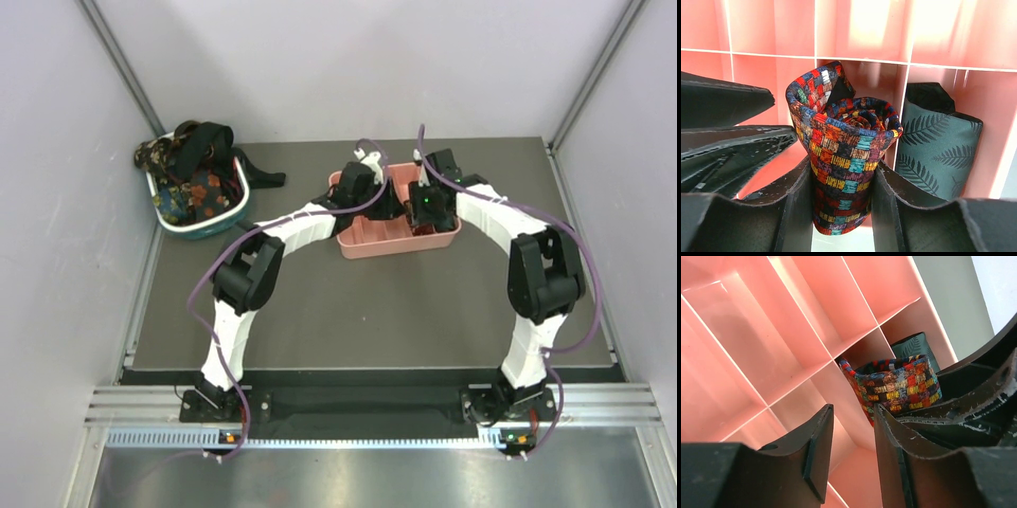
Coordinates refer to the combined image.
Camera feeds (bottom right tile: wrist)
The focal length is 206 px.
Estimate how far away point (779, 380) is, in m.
0.204
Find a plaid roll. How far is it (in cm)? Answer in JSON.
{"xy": [896, 384], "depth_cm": 13.6}
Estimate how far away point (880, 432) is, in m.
0.110
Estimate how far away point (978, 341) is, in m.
0.426
